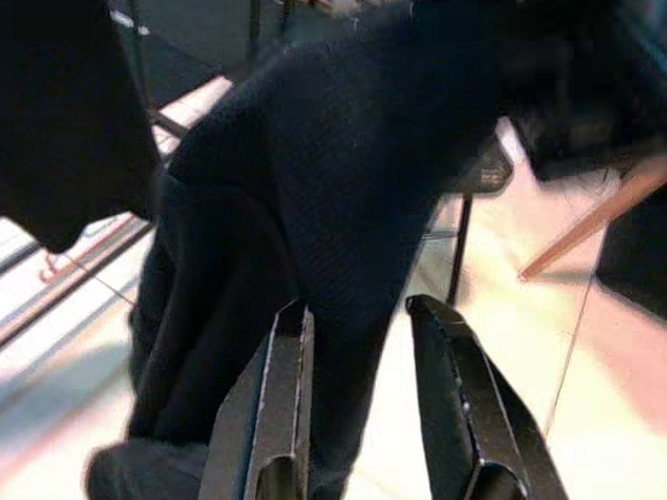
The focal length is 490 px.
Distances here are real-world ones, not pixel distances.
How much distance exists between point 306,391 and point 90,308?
0.937 metres

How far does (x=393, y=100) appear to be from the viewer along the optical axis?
4.20 inches

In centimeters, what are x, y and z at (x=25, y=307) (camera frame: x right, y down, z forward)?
(-56.0, 10.4, 86.8)

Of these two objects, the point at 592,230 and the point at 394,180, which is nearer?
the point at 394,180

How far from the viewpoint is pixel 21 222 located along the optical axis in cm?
52.6

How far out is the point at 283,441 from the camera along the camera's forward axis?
6.8cm

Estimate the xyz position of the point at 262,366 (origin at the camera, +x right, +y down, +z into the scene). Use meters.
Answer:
(-0.012, 0.020, 0.081)

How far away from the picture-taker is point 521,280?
44.81 inches

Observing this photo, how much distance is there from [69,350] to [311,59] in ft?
2.960

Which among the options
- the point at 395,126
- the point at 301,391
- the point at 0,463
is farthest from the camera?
the point at 0,463

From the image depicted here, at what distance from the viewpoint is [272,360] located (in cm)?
8.2

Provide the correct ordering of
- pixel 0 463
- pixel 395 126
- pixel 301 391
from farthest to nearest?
pixel 0 463 → pixel 395 126 → pixel 301 391

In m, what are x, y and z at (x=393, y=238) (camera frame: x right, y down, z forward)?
(0.012, -0.002, 0.102)

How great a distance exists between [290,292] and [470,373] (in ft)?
0.156

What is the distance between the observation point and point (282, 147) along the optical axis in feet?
0.363

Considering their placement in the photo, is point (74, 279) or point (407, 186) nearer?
point (407, 186)

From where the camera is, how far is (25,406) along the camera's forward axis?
2.586 ft

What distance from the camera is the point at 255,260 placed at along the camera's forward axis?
4.74 inches

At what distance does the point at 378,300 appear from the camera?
0.346ft

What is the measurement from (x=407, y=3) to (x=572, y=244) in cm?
96.0

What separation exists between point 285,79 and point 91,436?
2.812 feet

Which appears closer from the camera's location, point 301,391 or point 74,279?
point 301,391

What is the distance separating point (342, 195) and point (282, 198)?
13mm
